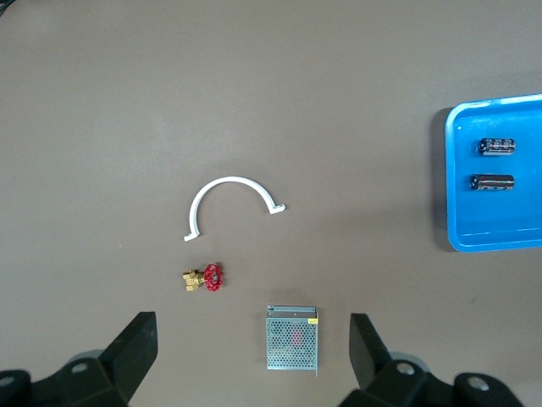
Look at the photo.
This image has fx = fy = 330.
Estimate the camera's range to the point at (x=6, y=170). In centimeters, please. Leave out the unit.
64.3
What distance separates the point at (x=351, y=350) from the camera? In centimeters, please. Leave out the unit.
14.8
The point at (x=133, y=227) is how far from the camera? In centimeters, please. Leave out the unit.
64.8
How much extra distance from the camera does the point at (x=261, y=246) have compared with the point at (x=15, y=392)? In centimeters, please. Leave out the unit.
54.7
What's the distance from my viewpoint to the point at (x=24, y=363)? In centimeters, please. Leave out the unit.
71.1
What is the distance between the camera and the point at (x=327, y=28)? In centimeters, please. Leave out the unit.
57.0
